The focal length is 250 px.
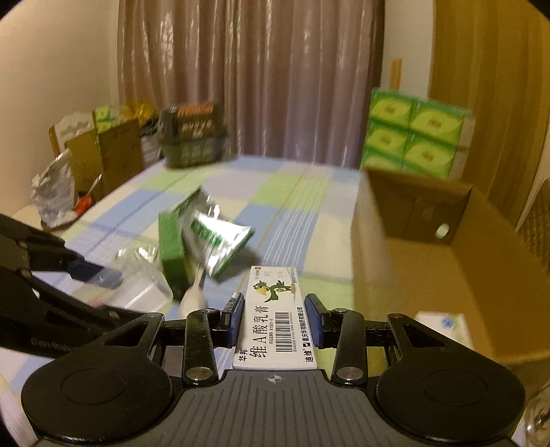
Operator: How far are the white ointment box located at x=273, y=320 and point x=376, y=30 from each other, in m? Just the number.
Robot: 1.602
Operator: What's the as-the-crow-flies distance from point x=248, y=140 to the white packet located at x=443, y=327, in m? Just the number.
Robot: 1.559
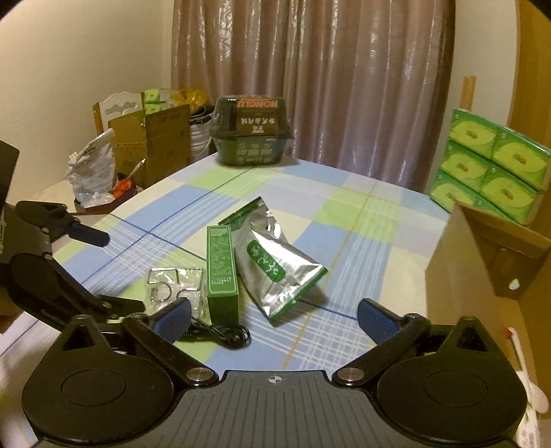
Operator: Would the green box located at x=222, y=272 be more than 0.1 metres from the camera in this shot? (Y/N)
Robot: Y.
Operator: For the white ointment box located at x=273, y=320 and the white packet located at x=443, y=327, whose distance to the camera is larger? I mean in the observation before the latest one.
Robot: white packet
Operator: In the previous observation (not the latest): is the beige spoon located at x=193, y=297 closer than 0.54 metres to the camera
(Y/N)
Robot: Y.
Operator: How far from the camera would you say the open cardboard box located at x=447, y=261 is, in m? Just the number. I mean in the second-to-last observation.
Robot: 0.382
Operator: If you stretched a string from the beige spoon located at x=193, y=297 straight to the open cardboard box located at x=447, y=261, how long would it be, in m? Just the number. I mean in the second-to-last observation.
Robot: 0.417
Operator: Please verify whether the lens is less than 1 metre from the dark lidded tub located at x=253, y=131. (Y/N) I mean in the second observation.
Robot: Y.
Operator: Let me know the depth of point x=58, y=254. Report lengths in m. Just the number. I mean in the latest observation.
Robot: 0.329
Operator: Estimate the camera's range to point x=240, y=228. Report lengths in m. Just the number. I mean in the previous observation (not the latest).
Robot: 0.366
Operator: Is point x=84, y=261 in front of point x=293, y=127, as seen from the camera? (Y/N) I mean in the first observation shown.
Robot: Y.
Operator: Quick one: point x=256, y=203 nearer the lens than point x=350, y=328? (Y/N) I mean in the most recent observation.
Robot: N.
